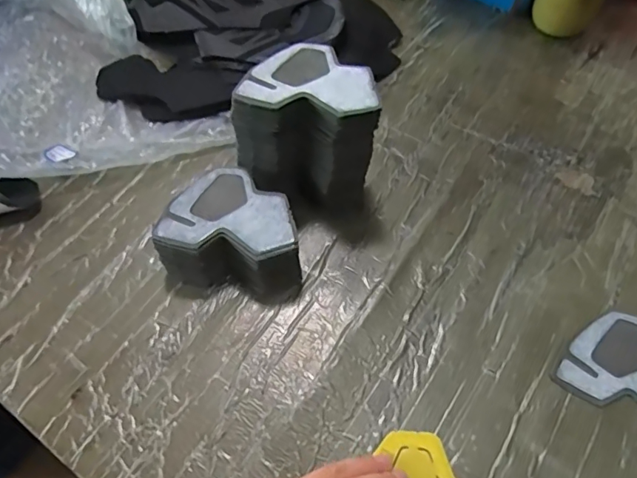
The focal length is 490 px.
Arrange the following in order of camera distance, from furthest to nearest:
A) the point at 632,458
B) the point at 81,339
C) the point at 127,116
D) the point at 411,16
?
the point at 411,16
the point at 127,116
the point at 81,339
the point at 632,458

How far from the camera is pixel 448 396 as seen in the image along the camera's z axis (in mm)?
418

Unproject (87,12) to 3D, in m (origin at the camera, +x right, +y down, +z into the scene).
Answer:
(-0.276, -0.271, 0.584)

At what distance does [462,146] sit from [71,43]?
0.505 meters

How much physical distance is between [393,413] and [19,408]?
0.316m

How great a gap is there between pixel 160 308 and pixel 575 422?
374mm

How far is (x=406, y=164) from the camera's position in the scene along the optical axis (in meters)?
0.547

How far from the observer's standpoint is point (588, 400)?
1.353ft

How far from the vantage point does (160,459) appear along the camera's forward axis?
15.44 inches

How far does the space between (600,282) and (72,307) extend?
1.642 ft

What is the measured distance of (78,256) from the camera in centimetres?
48.5

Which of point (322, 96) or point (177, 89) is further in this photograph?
point (177, 89)

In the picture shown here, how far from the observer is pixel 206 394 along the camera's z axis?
420 mm

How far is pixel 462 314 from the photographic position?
45.7cm

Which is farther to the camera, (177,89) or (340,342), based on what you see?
(177,89)

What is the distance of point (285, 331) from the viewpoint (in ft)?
1.467

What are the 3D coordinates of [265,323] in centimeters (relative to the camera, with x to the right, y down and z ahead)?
(-4.8, 7.8, 45.1)

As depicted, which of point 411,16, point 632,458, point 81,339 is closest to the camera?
point 632,458

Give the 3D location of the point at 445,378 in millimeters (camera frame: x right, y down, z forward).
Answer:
(111, 121, 426)

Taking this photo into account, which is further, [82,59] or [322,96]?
[82,59]

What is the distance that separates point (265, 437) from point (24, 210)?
13.53 inches

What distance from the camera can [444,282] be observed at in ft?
1.554

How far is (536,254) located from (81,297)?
44.4 cm
